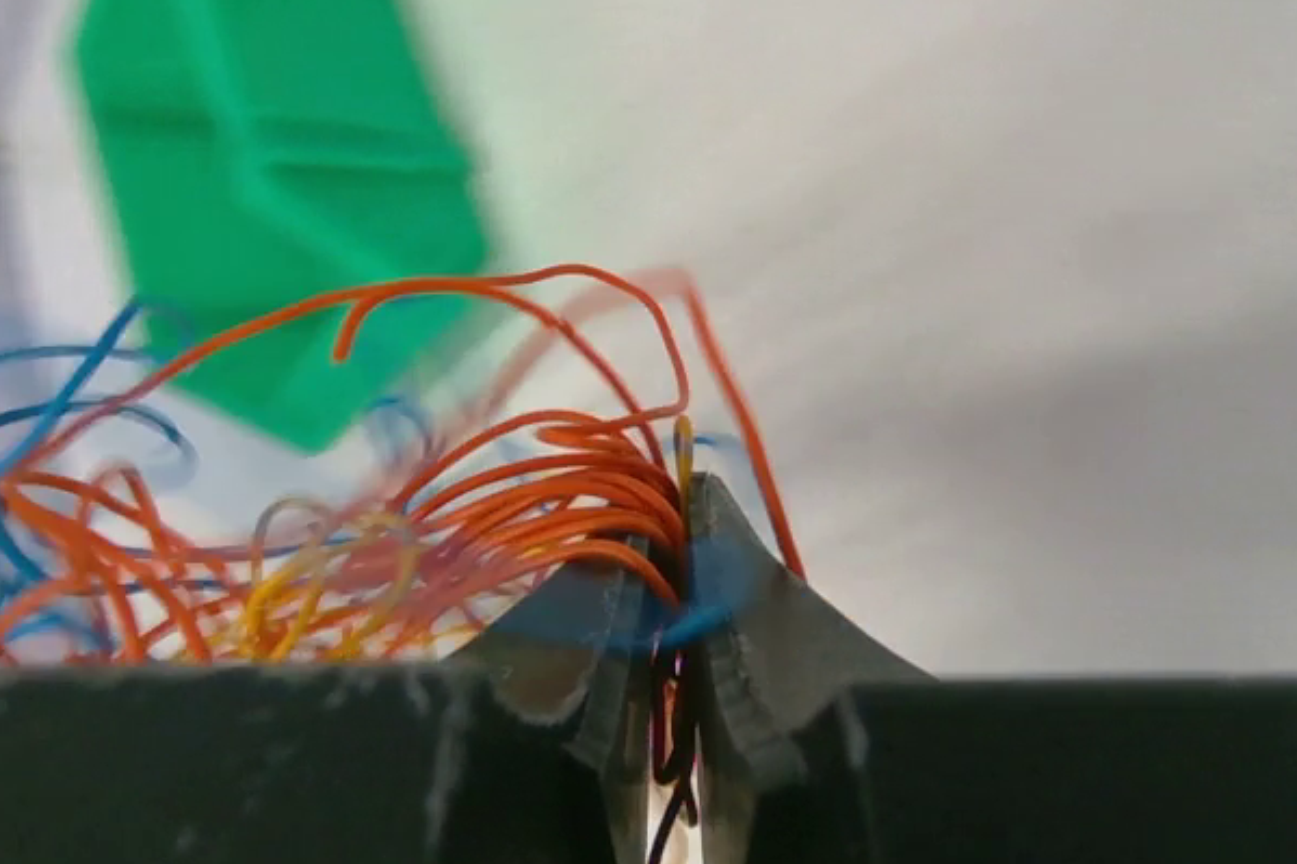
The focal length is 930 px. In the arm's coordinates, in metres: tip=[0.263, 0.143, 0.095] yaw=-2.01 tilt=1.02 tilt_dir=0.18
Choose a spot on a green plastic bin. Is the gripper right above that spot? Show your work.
Green plastic bin: at (280, 154)
Where the gripper would land: (911, 417)
Offset right in the image ≈ -0.154 m
Offset up in the image ≈ 0.065 m
Image right, in the arm's axes = (cos(yaw), sin(yaw)) = (cos(-2.01), sin(-2.01)) = (-0.425, -0.905)
Image up, in the arm's axes = (-sin(yaw), cos(yaw)) = (0.905, -0.425)
Move = offset right × image right + offset up × image up = -0.154 × (-0.425, -0.905) + 0.065 × (0.905, -0.425) = (0.124, 0.112) m
Goal = tip + move = (0.263, 0.143) + (0.124, 0.112) = (0.387, 0.255) m
Length of the move = √(0.124² + 0.112²) = 0.167 m
Lined up (within 0.02 m)? 0.167 ≥ 0.02, so no
